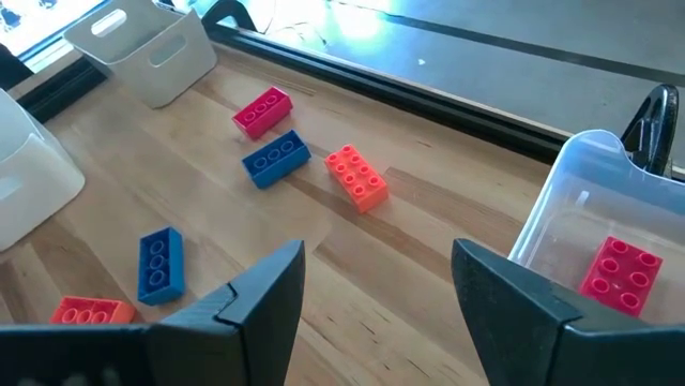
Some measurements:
Say whether the red block is left of the gripper. (yes/no)

No

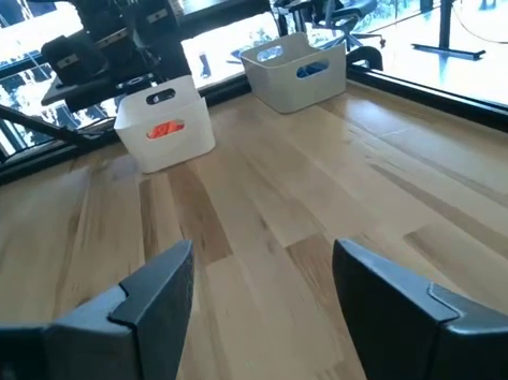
Say whether the white bin at pixel x=165, y=128 is left of the gripper. (yes/no)

Yes

